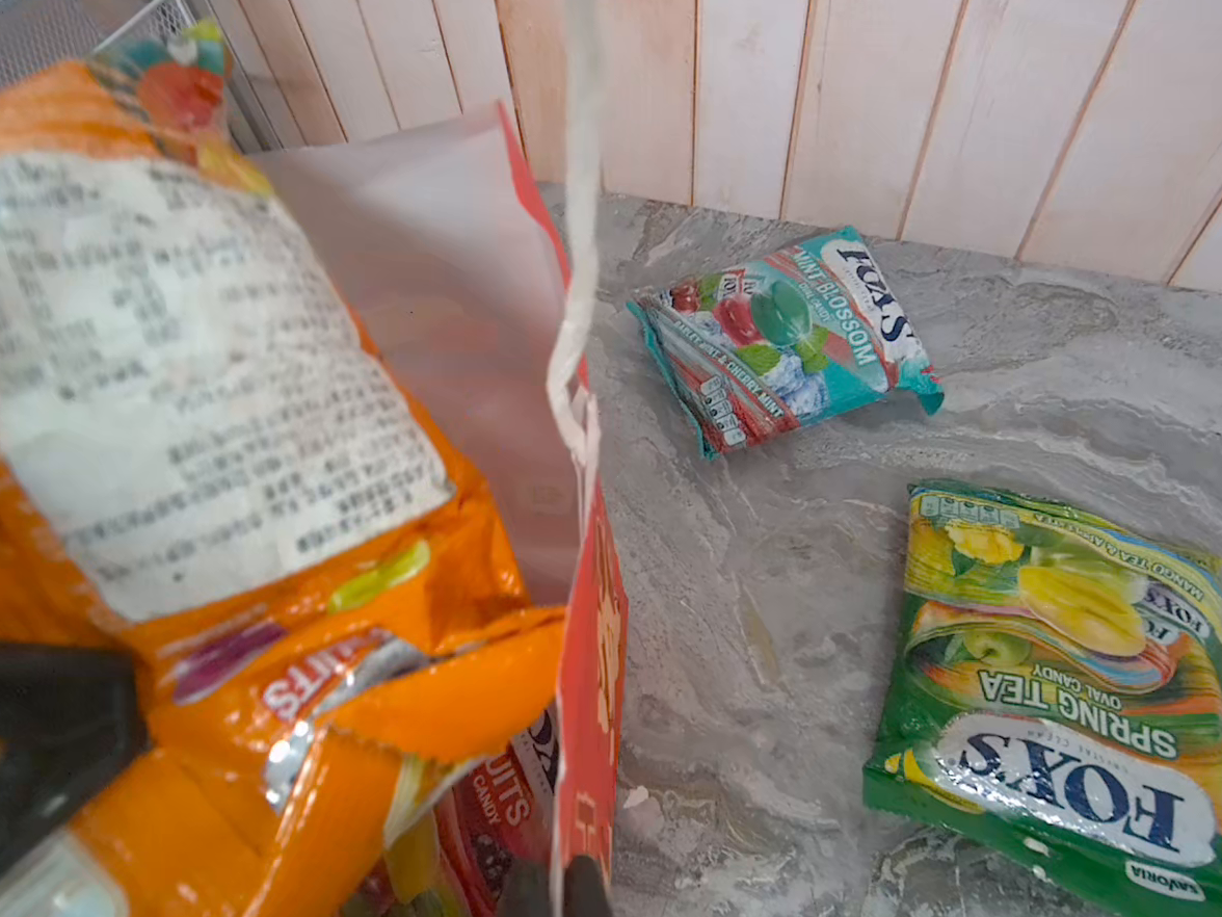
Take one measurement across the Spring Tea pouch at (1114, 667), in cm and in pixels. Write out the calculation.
Actual size ≈ 15.2 cm
Endpoints: (1050, 881), (1153, 542)
Apparent size = √((1153 - 1050)² + (881 - 542)²) = 354 px
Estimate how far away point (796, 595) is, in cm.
35.7
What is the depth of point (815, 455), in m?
0.394
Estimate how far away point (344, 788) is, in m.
0.091
